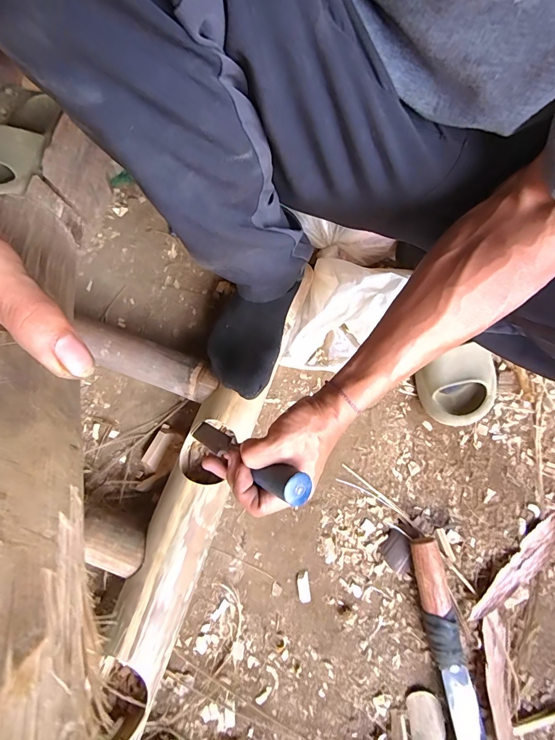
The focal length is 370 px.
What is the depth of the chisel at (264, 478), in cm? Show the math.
Edges: (196, 427), (309, 498)
Actual span ≈ 13.7 cm
Apparent span = sqrt((309 - 196)^2 + (498 - 427)^2) = 133 px
Distance from the camera = focal length * actual span / apparent span = 370 * 13.7 / 133 = 38.1 cm
